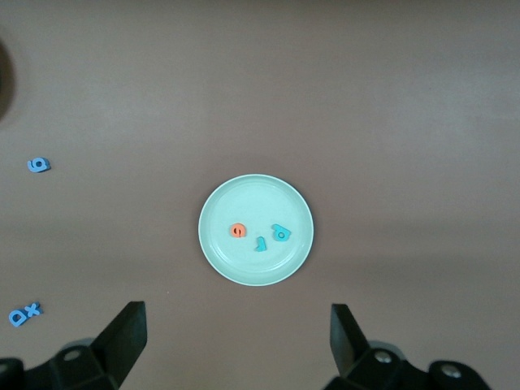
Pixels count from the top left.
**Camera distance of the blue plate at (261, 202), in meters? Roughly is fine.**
The distance between the lens and the blue plate at (261, 202) is 0.56 m.

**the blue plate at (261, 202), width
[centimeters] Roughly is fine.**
The width across the blue plate at (261, 202) works out to 20 cm.

